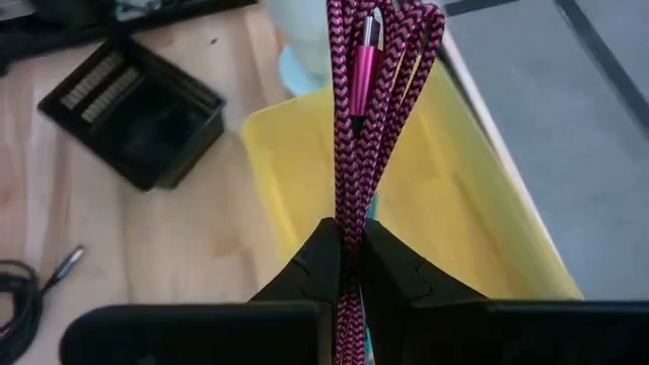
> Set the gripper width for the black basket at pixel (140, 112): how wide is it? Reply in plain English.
The real-world width of the black basket at pixel (140, 112) is close to 6.0 inches.
